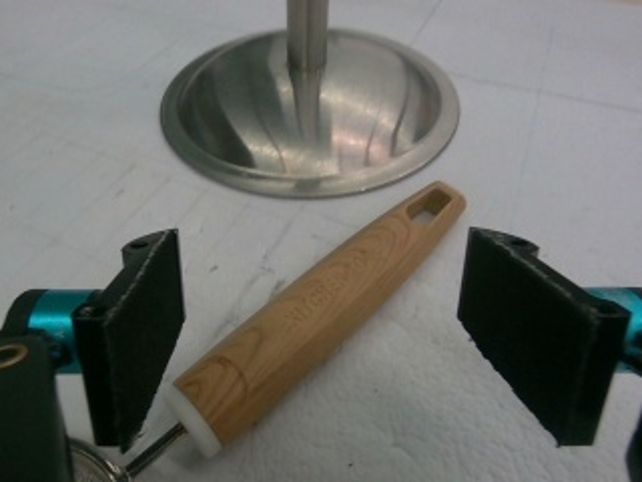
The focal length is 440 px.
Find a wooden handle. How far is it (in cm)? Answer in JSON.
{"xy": [263, 358], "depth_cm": 11.2}
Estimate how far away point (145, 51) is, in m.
0.252
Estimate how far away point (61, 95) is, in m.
0.225
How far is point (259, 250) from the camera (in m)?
0.158
